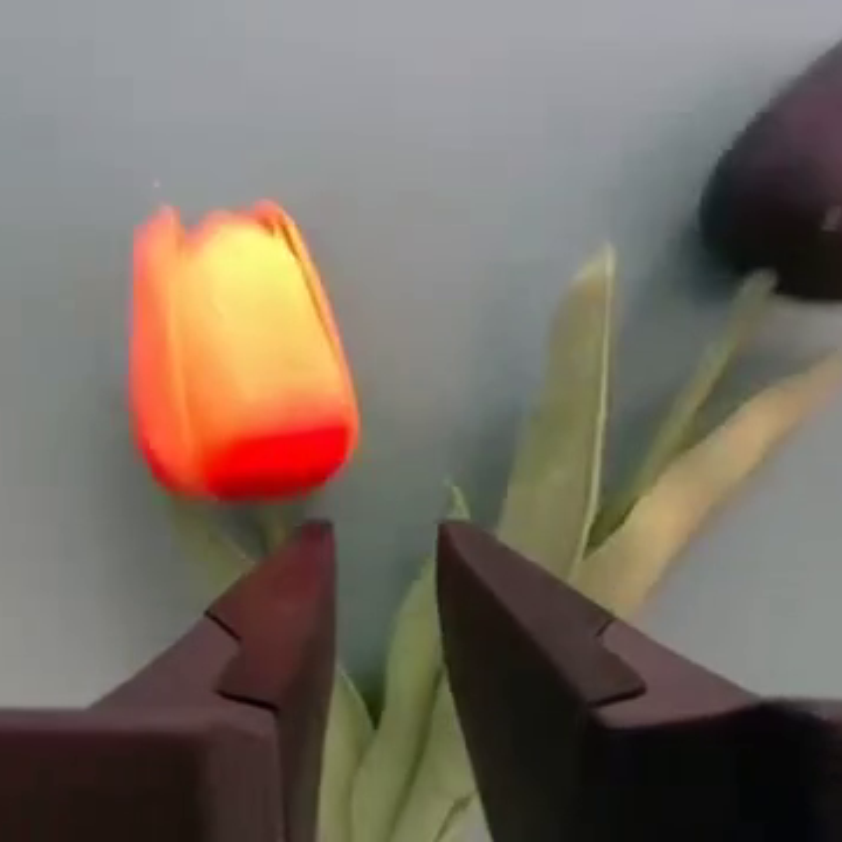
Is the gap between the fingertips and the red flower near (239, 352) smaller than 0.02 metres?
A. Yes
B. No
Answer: B.
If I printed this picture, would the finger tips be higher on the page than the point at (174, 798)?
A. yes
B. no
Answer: A.
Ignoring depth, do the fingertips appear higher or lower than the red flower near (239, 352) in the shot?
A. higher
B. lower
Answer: B.
